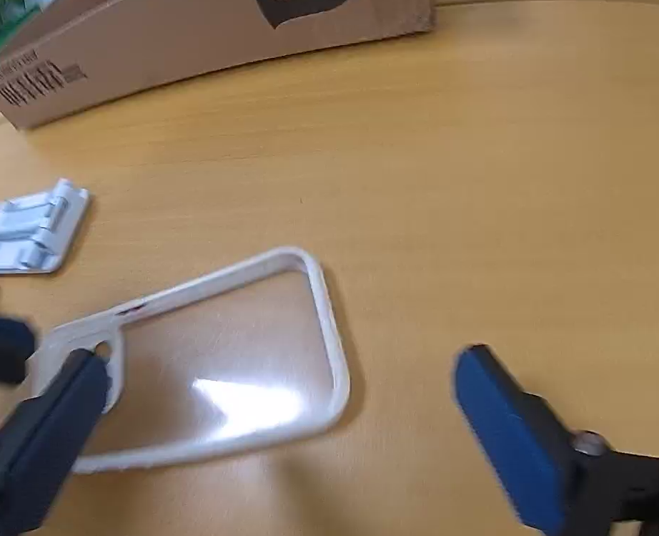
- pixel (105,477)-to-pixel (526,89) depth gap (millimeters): 35
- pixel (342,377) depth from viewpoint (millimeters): 151
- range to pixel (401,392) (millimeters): 143
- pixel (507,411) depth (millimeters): 85
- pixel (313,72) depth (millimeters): 247
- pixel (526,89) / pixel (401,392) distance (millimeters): 155
